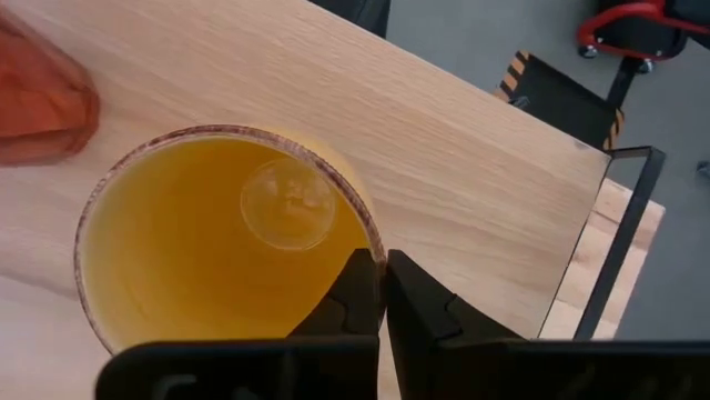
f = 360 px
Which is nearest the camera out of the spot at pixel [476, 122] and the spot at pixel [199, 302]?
the spot at pixel [199, 302]

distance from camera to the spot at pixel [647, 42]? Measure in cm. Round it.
114 centimetres

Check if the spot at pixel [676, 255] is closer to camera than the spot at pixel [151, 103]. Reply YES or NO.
NO

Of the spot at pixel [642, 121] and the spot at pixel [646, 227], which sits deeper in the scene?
the spot at pixel [642, 121]

